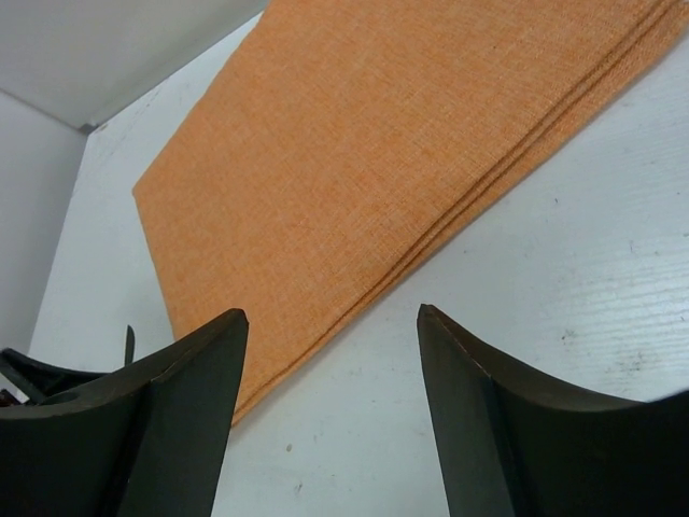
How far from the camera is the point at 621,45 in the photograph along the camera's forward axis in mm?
232

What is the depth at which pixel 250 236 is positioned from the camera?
383mm

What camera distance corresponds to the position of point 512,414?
6.5 cm

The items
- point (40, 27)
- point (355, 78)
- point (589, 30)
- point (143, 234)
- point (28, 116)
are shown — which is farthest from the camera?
point (28, 116)

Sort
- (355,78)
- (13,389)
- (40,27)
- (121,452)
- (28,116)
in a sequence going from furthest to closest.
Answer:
(28,116) → (40,27) → (355,78) → (13,389) → (121,452)

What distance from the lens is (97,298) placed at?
0.540m

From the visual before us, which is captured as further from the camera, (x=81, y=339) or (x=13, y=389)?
(x=81, y=339)

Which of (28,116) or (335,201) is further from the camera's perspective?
(28,116)

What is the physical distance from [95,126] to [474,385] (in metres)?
0.906

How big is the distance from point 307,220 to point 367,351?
122mm

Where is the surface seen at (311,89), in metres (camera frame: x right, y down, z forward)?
(-0.032, -0.159, 0.393)

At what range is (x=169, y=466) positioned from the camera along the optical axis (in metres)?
0.086

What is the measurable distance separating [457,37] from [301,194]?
0.548 ft

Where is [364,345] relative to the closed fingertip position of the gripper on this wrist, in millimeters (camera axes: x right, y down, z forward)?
(17, 37, 138)

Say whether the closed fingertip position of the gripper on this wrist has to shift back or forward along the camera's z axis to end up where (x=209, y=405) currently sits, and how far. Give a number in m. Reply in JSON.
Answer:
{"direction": "back", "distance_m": 0.040}

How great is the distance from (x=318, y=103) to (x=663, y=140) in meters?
0.260

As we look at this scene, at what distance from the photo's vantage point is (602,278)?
8.57 inches

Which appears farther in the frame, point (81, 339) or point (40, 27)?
point (40, 27)

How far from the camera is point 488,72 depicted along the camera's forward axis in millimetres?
282

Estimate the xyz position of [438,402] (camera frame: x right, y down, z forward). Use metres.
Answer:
(0.026, 0.039, 0.118)

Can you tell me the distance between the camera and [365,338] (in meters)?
0.288

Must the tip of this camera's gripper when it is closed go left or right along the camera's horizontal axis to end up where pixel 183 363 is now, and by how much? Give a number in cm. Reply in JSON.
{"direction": "left", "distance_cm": 3.1}

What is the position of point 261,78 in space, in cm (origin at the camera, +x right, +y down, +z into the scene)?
(-9.1, -19.5, 44.9)

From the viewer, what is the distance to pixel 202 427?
4.11 inches

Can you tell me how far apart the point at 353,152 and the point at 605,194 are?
0.593 ft

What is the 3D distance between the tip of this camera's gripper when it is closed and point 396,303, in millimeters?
139

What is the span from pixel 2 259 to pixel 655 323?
0.852 metres
